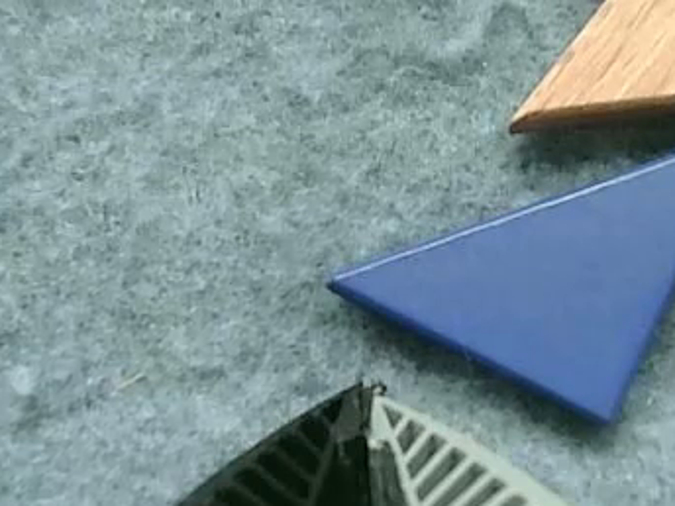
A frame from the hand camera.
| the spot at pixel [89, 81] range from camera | 16 cm. |
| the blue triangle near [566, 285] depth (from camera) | 13 cm. |
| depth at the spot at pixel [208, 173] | 15 cm. |
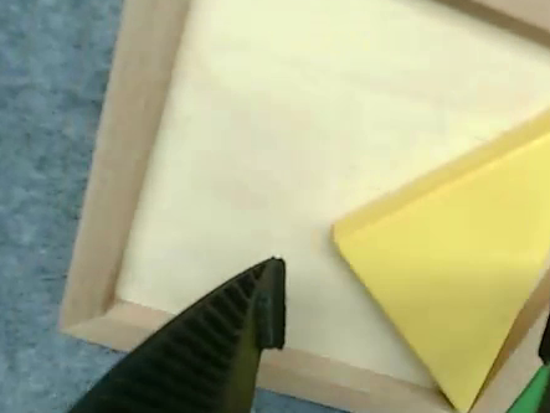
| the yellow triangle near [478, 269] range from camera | 13 cm. |
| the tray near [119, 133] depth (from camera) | 12 cm. |
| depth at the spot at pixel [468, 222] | 12 cm. |
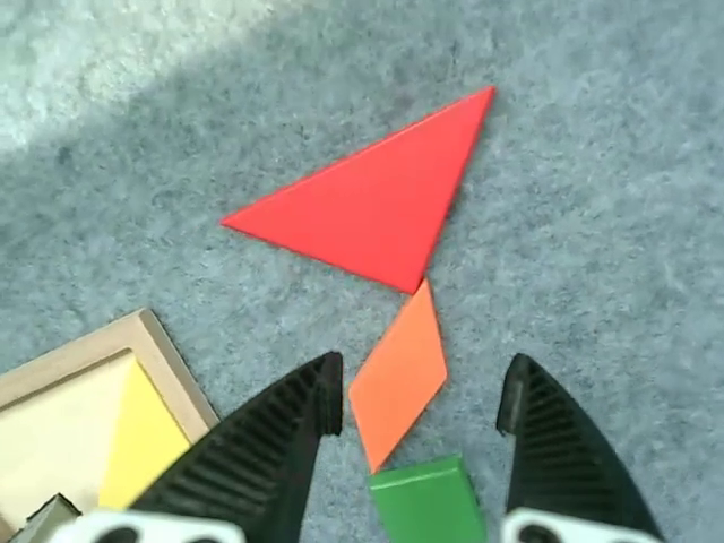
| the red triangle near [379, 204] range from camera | 17 cm. |
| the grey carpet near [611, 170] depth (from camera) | 16 cm. |
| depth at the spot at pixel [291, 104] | 16 cm. |
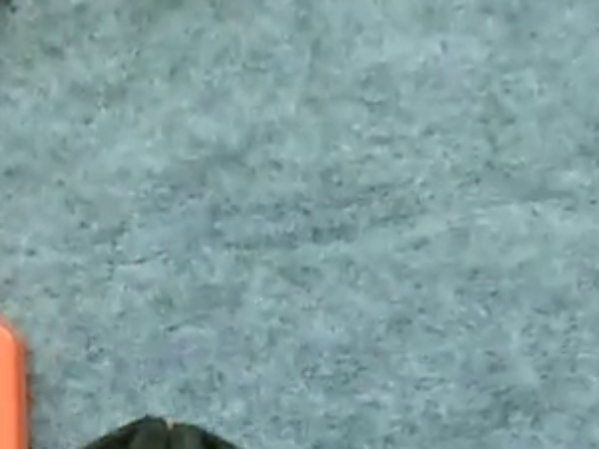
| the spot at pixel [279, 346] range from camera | 17 cm. |
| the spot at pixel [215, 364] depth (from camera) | 17 cm. |
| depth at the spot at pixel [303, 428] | 17 cm. |
